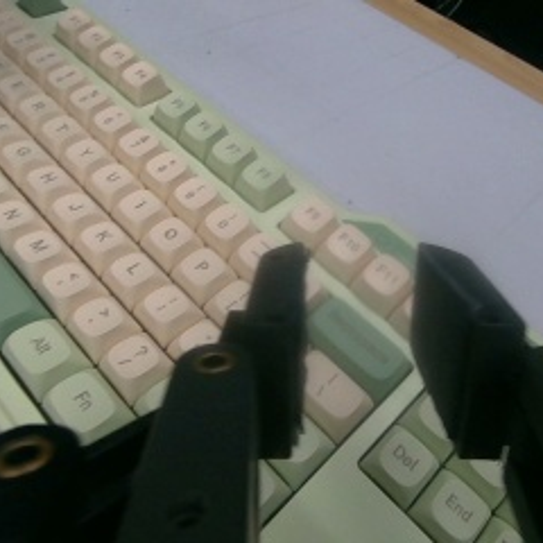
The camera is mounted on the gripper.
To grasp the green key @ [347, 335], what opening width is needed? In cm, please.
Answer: 1.7 cm
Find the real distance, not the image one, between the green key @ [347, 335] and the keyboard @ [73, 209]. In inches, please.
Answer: 4.4 in
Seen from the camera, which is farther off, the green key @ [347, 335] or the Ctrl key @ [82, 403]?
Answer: the green key
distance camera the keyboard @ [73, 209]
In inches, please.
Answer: 7.2 in
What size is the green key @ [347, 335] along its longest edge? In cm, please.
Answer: 3.5 cm
